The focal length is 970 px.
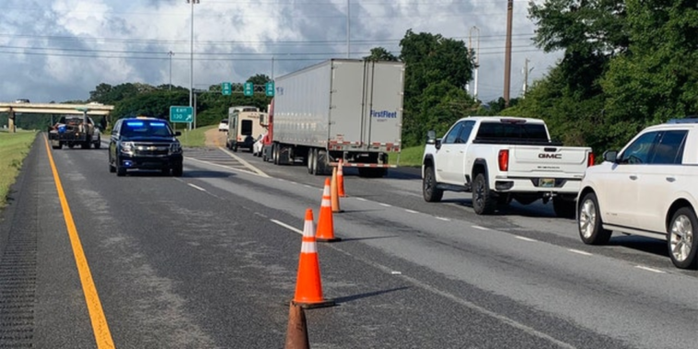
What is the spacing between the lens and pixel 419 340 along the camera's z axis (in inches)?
309

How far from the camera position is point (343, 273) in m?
11.3

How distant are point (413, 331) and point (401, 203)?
14.8m

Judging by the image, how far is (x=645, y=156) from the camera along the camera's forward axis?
524 inches

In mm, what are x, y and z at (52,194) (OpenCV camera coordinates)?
(-7183, 490, 23391)

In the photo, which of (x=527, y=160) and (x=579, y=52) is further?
(x=579, y=52)

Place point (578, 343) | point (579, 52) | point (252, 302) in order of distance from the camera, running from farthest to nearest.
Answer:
point (579, 52)
point (252, 302)
point (578, 343)

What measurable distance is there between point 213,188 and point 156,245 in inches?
497

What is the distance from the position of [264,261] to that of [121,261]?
1.79 m

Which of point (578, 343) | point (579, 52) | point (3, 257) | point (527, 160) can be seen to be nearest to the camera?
point (578, 343)

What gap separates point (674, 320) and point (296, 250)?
5.96 meters

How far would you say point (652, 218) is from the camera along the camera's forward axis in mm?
12789

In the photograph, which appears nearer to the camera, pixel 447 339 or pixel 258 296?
pixel 447 339

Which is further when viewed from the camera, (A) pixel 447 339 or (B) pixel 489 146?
(B) pixel 489 146

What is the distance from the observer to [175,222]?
17125 millimetres

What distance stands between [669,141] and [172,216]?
9.33m

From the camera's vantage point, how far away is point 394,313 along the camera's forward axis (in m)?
8.99

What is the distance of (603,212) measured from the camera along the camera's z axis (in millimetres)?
14164

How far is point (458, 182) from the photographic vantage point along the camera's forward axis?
2109cm

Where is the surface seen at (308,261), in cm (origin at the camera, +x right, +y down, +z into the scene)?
(-38, 81, 908)

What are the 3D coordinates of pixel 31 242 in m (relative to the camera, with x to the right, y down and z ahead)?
(-4.60, 0.99, 14.02)

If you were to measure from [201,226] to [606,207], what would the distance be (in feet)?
22.0

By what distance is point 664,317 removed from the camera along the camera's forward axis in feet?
29.5
